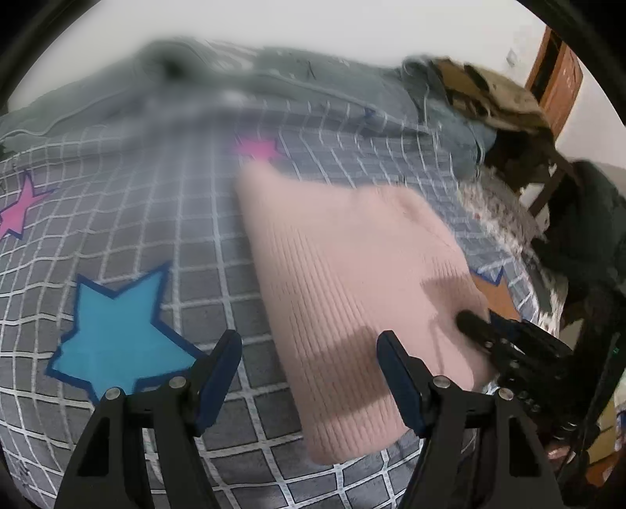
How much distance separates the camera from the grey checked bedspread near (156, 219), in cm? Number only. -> 22.4
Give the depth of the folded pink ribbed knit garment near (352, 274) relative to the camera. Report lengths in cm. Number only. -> 16.0
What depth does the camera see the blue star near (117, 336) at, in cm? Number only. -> 14.0
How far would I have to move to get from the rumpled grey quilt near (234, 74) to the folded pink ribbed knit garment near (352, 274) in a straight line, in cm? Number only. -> 43.5
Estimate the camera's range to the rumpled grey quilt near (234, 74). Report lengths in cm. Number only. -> 31.9
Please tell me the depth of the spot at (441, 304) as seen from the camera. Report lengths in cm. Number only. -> 17.2
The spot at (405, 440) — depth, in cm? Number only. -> 15.6
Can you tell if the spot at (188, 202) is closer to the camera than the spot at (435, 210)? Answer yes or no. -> yes
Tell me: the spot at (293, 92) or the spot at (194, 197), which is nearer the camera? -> spot at (194, 197)
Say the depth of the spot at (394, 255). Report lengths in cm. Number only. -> 18.6
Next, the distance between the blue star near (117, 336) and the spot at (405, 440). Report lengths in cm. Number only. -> 25.1
